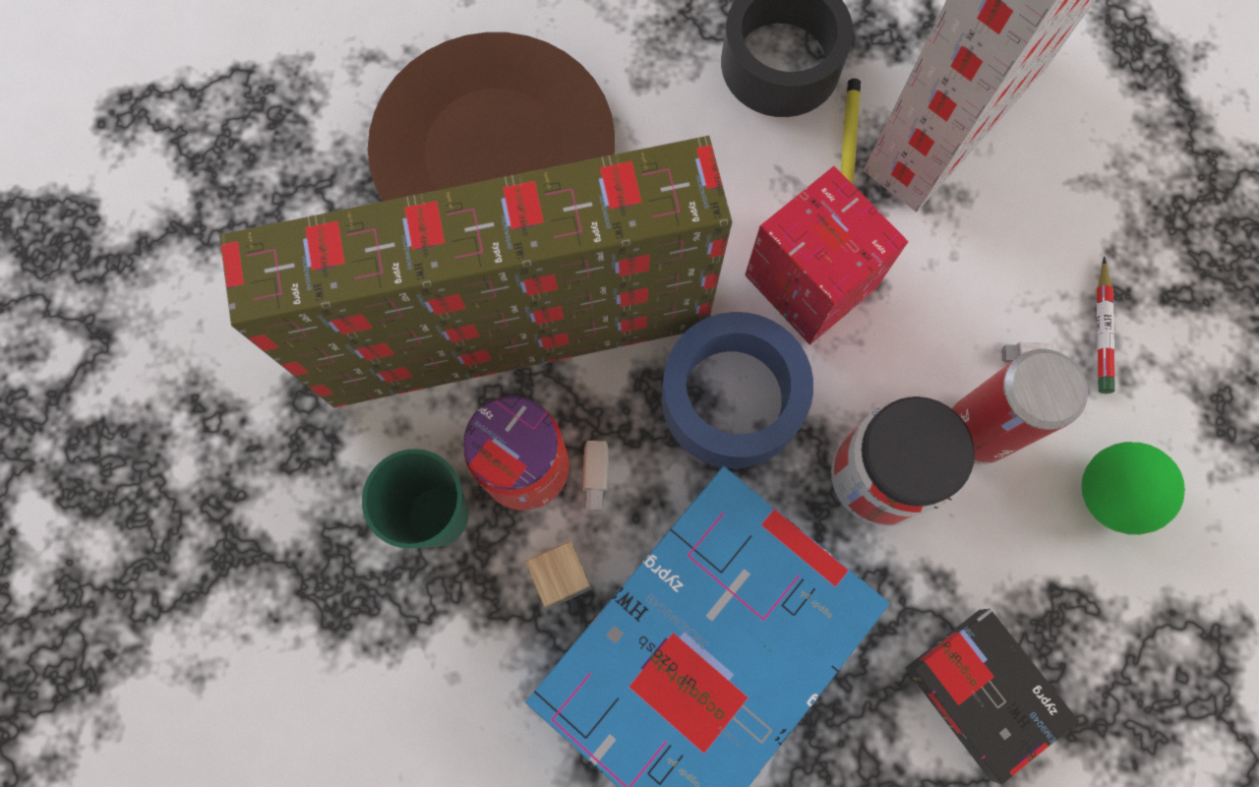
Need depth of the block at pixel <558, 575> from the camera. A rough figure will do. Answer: 708mm
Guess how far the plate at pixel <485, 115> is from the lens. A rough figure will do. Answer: 829mm
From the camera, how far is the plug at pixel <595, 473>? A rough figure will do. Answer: 747mm
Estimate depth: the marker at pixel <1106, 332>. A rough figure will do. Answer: 775mm
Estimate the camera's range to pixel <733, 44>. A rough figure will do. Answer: 795mm
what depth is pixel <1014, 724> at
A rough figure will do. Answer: 692mm
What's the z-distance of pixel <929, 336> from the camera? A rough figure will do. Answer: 786mm
